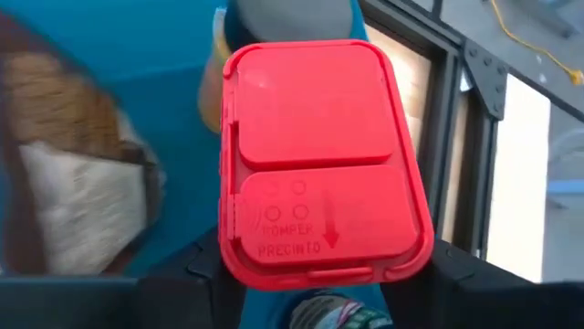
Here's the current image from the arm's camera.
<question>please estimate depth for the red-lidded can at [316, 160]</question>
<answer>7.0 cm</answer>
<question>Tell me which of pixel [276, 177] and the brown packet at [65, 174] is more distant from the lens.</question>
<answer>The brown packet at [65, 174]</answer>
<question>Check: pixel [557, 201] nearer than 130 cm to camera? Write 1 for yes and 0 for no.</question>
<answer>0</answer>
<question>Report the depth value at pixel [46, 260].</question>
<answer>16.1 cm</answer>
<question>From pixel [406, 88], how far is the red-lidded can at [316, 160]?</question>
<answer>23.6 cm</answer>
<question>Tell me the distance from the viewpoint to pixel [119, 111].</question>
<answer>17.9 cm</answer>
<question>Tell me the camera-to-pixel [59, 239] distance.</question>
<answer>16.5 cm</answer>
